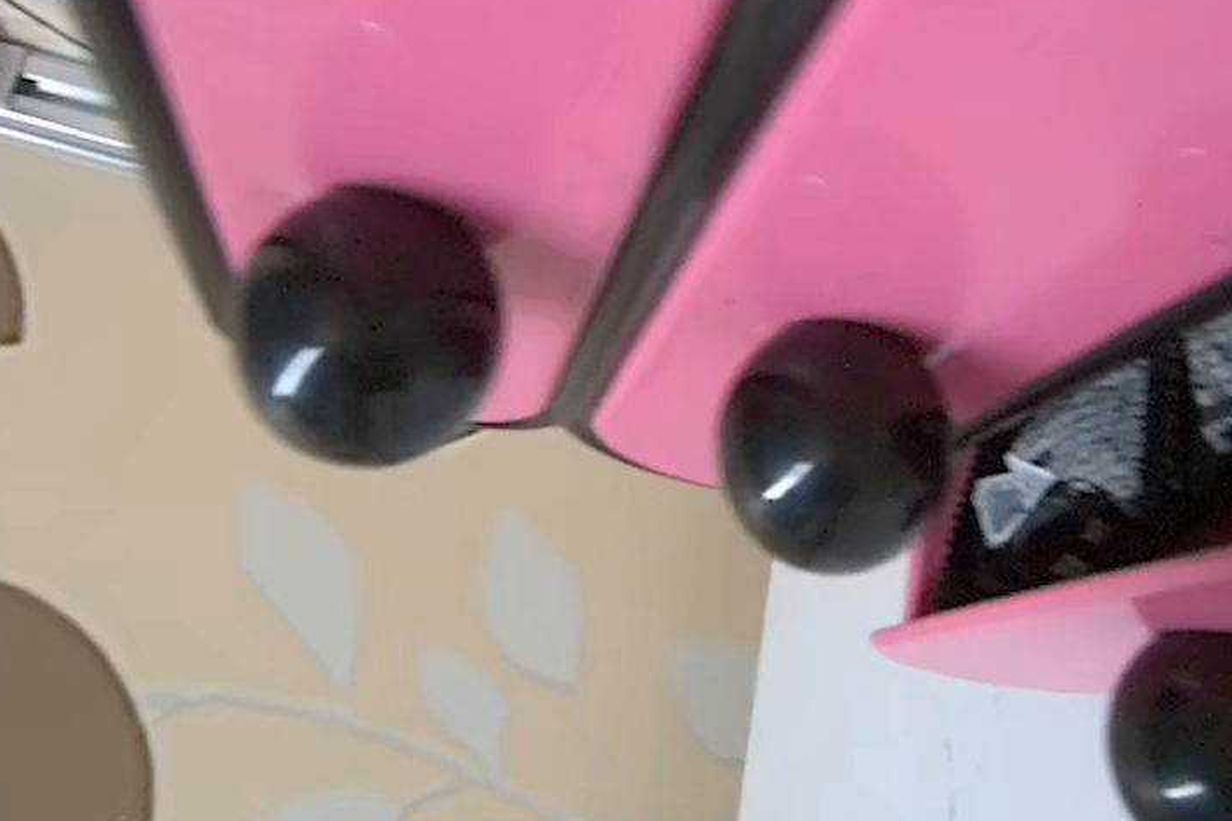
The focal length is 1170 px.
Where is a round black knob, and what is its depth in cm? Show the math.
Pixel: (368, 306)
Edges: (236, 326), (498, 326)
Apparent size = 498 - 236 = 262 px
Actual size ≈ 2.7 cm
Distance from the camera = focal length * actual size / apparent size = 1170 * 2.7 / 262 = 12.1 cm
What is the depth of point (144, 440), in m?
0.52
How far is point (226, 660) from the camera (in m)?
0.50
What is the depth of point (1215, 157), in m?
0.10
